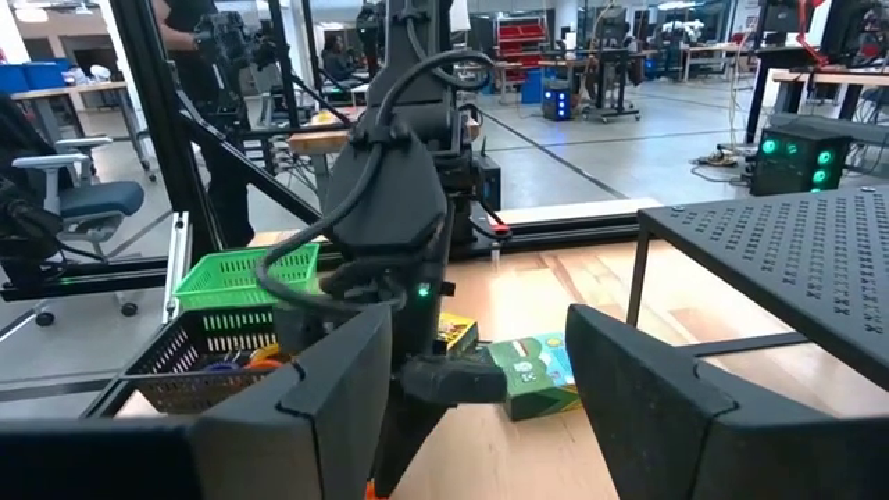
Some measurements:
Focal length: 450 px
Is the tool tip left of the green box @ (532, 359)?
Yes

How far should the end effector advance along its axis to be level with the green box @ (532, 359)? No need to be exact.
Approx. 24 centimetres

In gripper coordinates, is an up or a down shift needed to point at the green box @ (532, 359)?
Down

